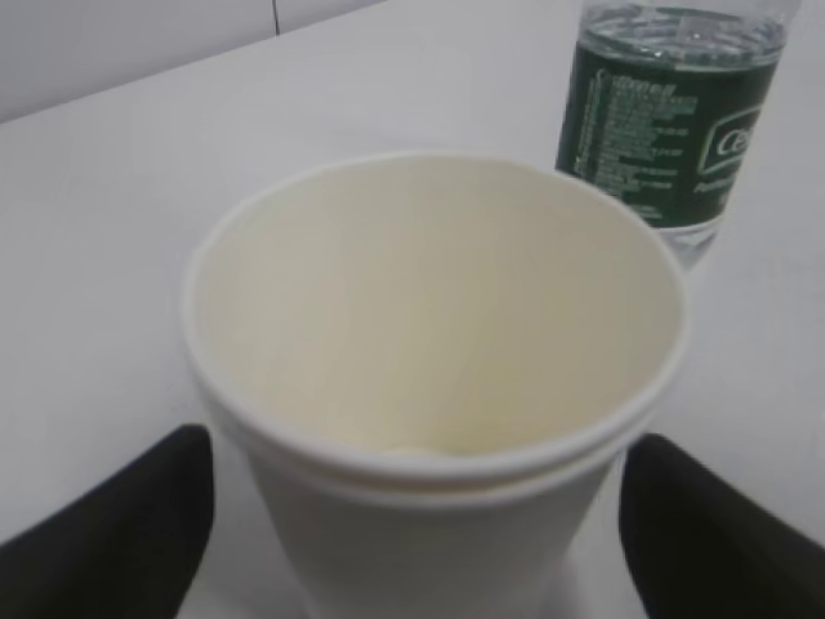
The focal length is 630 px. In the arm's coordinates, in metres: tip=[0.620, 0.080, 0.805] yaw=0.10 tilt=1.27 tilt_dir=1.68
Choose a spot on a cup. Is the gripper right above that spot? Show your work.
Cup: pixel (432, 324)
Where the gripper would land: (429, 564)
Gap right in the image ~ 0.002 m
Gap up in the image ~ 0.027 m
Image right, in the arm's axes = (cos(yaw), sin(yaw)) = (cos(0.10), sin(0.10)) = (0.995, 0.100)
Image up, in the arm's axes = (-sin(yaw), cos(yaw)) = (-0.100, 0.995)
Move = gap right * image right + gap up * image up = 0.002 * (0.995, 0.100) + 0.027 * (-0.100, 0.995) = (-0.001, 0.027) m
Target = tip + move = (0.620, 0.080) + (-0.001, 0.027) = (0.619, 0.107) m
Length of the move = sqrt((-0.001)**2 + 0.027**2) = 0.027 m
Lined up (within 0.02 m)? 0.027 >= 0.02, so no
